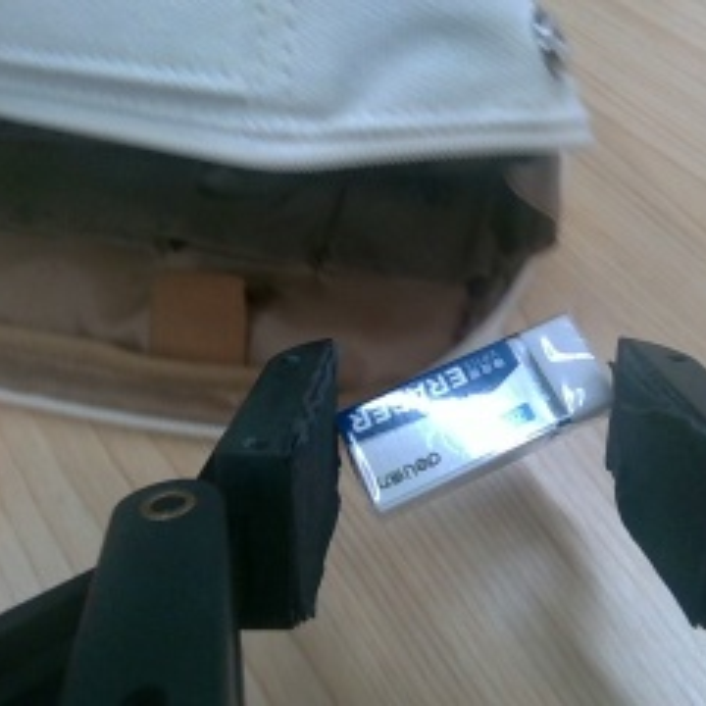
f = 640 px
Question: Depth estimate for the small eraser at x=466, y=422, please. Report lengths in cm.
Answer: The depth is 8.7 cm.

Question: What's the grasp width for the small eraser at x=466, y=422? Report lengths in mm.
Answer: Close to 15 mm.

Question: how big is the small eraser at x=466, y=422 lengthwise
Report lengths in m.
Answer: I'd say 0.038 m.

